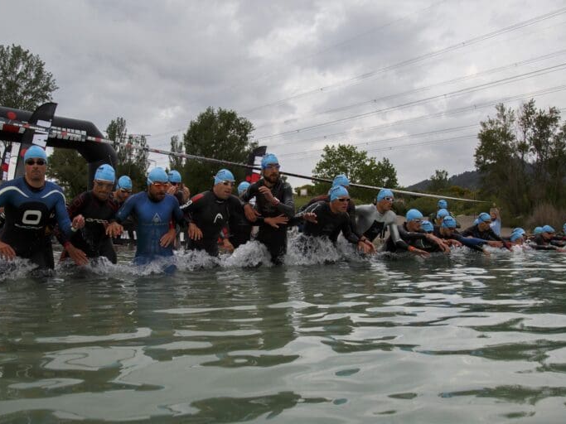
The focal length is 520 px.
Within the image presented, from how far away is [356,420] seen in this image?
1945 mm

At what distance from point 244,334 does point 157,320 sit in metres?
0.81

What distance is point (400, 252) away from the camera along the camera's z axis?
10762 millimetres

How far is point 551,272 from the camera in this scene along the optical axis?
27.1ft

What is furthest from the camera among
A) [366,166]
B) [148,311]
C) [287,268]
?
[366,166]

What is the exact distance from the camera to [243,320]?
3.92m

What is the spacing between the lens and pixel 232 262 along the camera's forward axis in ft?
28.6

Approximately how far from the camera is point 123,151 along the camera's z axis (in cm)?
6142

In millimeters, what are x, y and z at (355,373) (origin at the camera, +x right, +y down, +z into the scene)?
(351, 781, 2522)

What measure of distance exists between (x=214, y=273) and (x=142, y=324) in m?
3.78

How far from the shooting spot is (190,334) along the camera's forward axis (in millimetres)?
3383

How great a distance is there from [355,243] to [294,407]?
7340 mm

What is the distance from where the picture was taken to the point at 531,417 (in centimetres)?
198

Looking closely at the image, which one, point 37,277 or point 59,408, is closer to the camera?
point 59,408

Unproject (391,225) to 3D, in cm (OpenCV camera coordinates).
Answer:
(210, 26, 1013)

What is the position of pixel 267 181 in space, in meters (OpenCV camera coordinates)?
(-0.27, -0.52, 9.00)

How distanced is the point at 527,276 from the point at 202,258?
15.7 ft

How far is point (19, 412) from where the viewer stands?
6.46 feet

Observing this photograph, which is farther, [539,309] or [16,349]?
[539,309]

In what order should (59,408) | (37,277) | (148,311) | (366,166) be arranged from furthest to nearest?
1. (366,166)
2. (37,277)
3. (148,311)
4. (59,408)

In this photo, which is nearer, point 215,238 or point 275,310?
point 275,310

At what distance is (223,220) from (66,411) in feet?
21.4

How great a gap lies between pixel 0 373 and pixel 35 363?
8.4 inches
